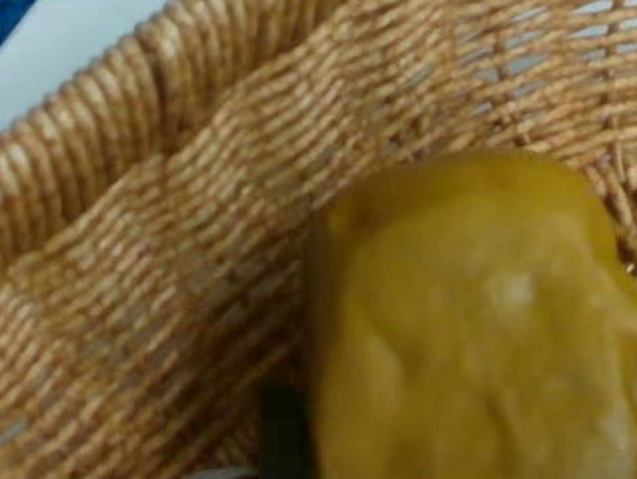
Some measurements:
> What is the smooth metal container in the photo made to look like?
The container isn't smooth metal; it has a woven, wicker-like texture.
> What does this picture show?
It is a close-up, slightly blurry view of a woven wicker basket with a lumpy, mustard-yellow object in it.
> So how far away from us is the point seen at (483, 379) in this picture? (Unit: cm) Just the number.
15
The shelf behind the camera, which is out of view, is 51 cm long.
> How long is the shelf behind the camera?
The shelf is 51 cm long.
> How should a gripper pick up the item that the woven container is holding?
Close on its sides gently and lift slowly, since it may be soft and could be squashed.
